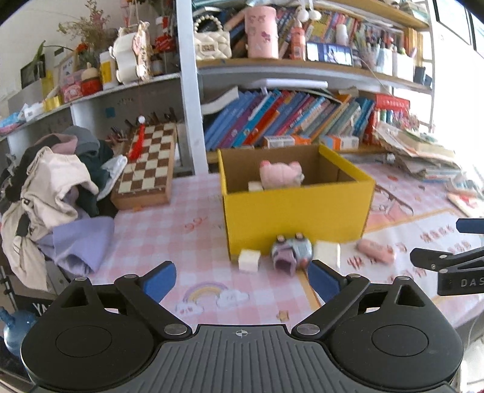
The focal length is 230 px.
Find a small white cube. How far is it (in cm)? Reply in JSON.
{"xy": [249, 259], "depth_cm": 31.8}
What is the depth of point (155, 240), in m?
0.404
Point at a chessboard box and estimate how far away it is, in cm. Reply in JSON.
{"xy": [145, 169], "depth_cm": 52.0}
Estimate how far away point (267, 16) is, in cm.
43.6
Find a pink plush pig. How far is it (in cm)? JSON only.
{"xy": [281, 173], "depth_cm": 42.4}
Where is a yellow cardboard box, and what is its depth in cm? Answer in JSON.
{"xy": [298, 218], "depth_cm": 32.1}
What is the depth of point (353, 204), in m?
0.324
